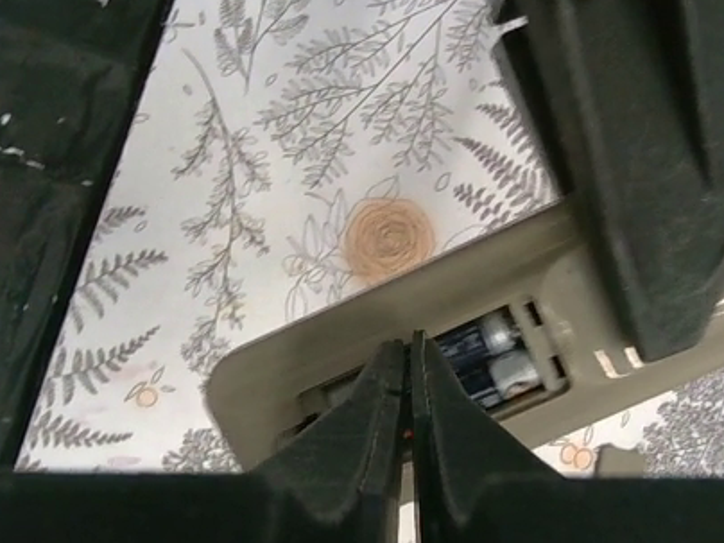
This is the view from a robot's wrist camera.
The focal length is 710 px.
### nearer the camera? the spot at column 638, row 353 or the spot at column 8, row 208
the spot at column 638, row 353

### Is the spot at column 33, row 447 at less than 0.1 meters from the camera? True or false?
false

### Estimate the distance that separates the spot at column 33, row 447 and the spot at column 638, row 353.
0.235 meters

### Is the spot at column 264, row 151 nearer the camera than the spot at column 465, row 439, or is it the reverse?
the spot at column 465, row 439

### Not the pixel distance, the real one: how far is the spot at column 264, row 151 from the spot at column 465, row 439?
0.222 meters

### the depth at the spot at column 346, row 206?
0.300 meters

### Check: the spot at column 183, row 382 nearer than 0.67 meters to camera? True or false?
true

